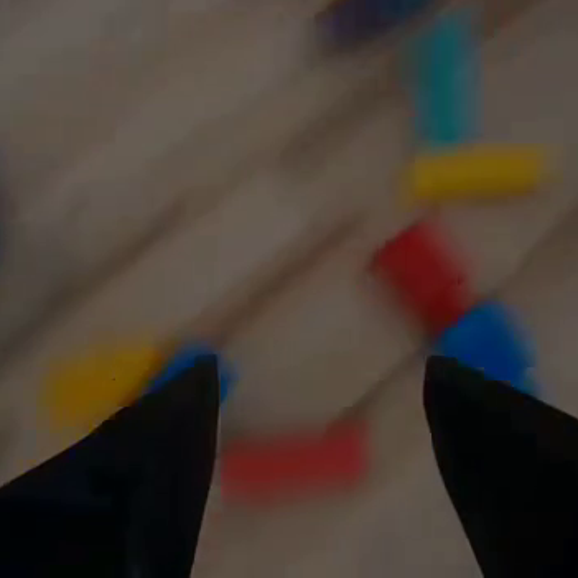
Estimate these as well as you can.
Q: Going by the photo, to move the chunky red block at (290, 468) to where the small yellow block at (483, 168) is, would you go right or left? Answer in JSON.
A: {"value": "right"}
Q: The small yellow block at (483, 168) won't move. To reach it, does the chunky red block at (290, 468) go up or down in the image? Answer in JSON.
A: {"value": "up"}
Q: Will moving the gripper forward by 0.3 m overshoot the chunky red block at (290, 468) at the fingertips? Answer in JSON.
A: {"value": true}
